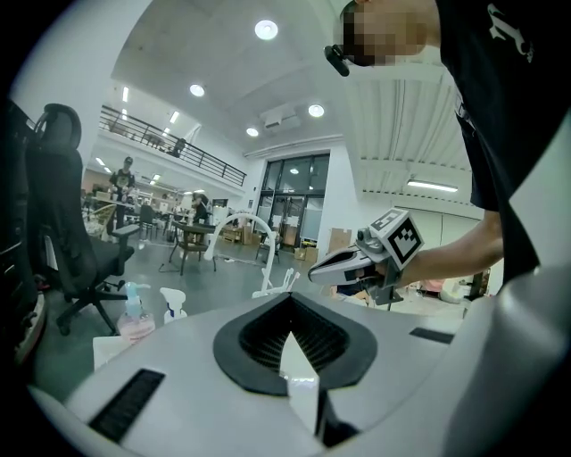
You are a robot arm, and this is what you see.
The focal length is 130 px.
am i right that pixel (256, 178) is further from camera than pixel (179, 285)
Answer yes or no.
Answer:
yes
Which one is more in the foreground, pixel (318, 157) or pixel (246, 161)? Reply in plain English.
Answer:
When pixel (318, 157) and pixel (246, 161) are compared by distance to the camera, the closer is pixel (318, 157).
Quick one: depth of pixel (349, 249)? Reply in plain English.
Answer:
The range from the camera to pixel (349, 249) is 0.24m.
